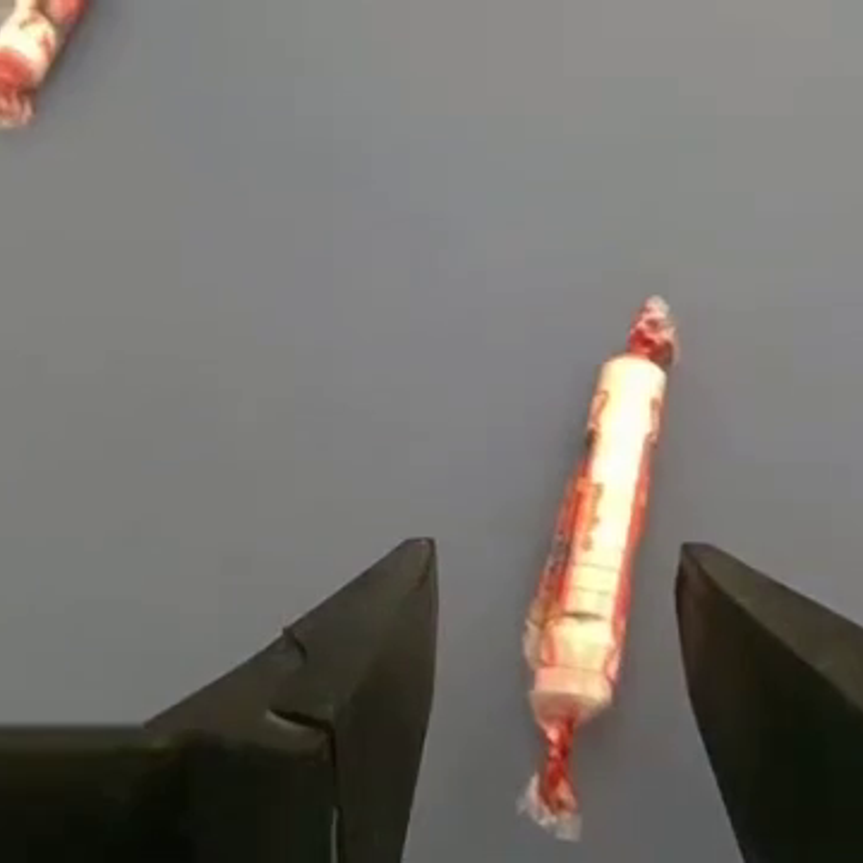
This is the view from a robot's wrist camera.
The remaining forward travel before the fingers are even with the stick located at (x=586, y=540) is 2.0 cm.
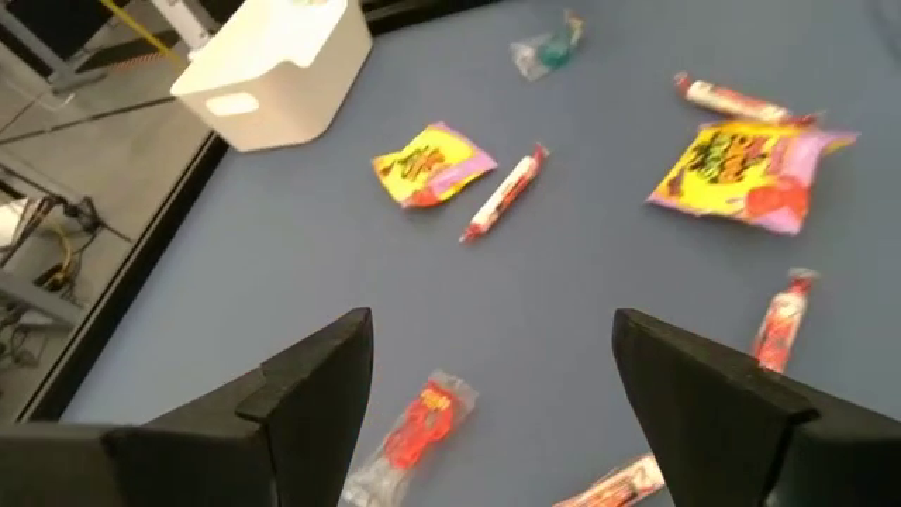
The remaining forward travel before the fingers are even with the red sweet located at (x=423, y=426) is 9.4 cm.
